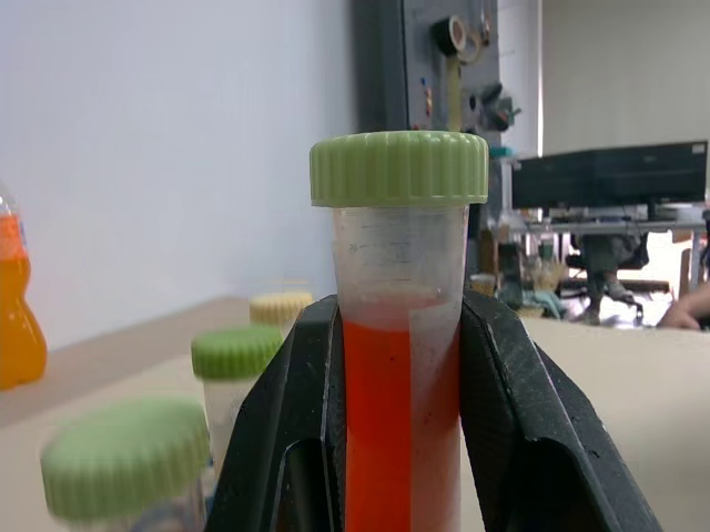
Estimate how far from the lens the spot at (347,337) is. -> The depth at the spot at (347,337) is 8.3 cm.
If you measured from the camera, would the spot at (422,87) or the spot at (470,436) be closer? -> Depth-wise, of the spot at (422,87) and the spot at (470,436), the nearer is the spot at (470,436).
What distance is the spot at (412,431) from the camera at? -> Measured from the camera, the spot at (412,431) is 8.1 cm away.
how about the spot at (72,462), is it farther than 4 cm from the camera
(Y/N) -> Y
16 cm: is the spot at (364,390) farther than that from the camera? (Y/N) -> N
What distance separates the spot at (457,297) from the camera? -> The distance from the camera to the spot at (457,297) comes out to 8.0 cm.
